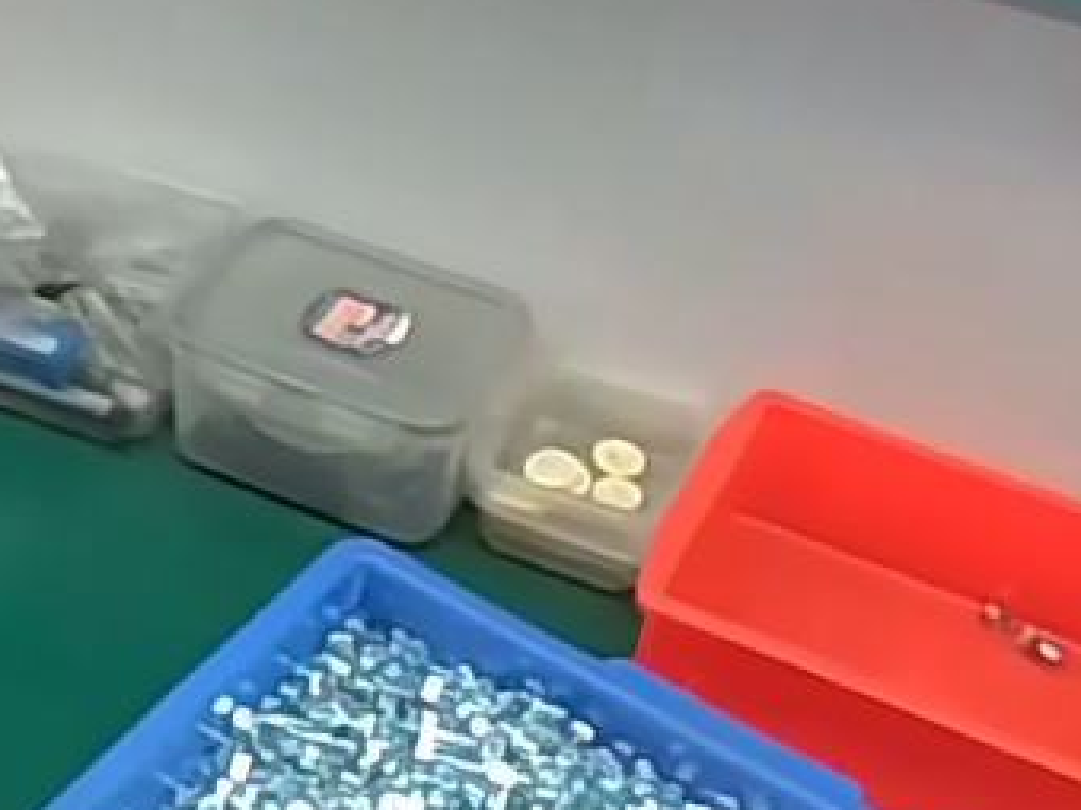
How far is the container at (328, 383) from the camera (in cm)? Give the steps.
Endpoints: (171, 314), (492, 422)
Physical size: about 13.0 cm
Size in pixels = sqrt((492 - 171)^2 + (422 - 314)^2) = 339 px
Focal length: about 1800 px
Depth = focal length * physical size / size in pixels = 1800 * 13.0 / 339 = 69.0 cm
